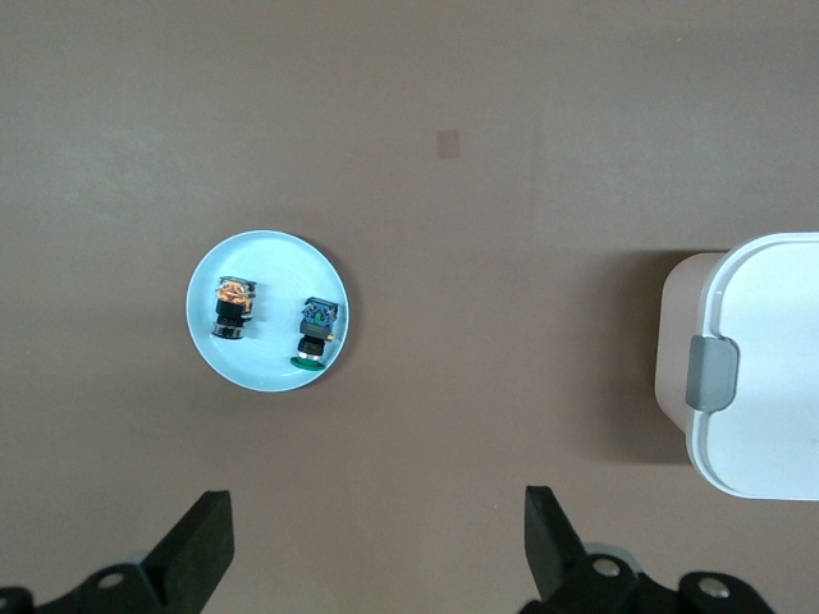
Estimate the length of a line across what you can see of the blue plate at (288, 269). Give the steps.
Real size: about 18.3 cm
Edge pixels: (268, 230), (268, 390)
Size in pixels = 390 - 230 = 160 px
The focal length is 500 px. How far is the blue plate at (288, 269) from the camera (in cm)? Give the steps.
Depth = focal length * real size / size in pixels = 500 * 18.3 / 160 = 57.2 cm
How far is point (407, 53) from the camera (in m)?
0.528
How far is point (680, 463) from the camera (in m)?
0.592
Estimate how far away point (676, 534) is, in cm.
60.6
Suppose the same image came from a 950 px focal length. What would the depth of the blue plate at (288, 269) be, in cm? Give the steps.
Depth = focal length * real size / size in pixels = 950 * 18.3 / 160 = 108.7 cm
